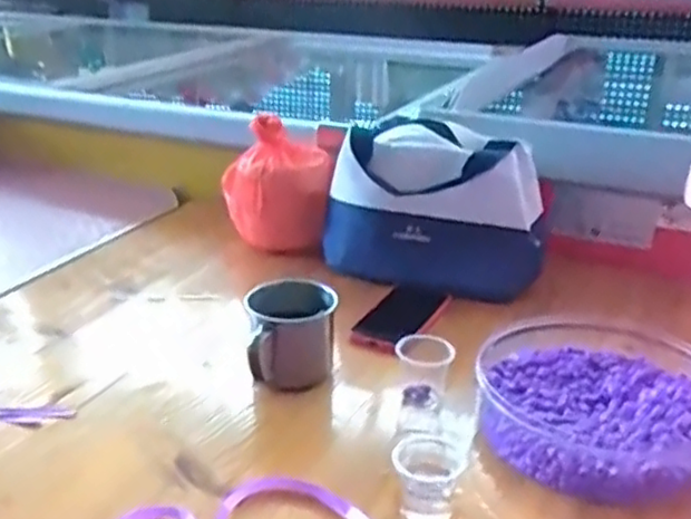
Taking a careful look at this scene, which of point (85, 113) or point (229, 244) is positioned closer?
point (229, 244)

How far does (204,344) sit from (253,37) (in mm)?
1269

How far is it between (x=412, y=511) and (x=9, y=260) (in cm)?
71.9

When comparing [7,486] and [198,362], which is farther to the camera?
[198,362]

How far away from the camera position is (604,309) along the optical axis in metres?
0.84

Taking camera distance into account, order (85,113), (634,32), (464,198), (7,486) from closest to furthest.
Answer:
(7,486)
(464,198)
(85,113)
(634,32)

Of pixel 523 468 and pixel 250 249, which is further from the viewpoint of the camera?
pixel 250 249

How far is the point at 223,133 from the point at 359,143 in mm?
841

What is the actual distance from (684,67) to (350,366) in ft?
6.10

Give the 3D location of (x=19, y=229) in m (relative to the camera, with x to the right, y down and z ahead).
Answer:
(-0.464, -0.043, 1.067)

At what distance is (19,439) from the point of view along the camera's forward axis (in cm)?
62.4

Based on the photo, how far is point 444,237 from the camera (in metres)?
0.88

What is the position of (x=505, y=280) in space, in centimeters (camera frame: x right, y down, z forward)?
(18.1, 2.4, 87.0)

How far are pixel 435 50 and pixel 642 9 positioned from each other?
2.400 feet

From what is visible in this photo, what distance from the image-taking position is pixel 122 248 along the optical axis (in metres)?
1.03

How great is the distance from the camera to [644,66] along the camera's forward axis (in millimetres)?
2437

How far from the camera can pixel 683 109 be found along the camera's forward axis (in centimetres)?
243.9

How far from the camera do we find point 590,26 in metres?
2.39

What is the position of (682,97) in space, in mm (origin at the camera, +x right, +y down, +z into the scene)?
(1045, -501, 2422)

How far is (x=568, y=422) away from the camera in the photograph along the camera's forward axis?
0.61 metres

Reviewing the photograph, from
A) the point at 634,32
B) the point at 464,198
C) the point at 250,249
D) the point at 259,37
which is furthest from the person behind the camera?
the point at 634,32

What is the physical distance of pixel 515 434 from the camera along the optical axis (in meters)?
0.60

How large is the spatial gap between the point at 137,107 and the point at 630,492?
3.980 feet
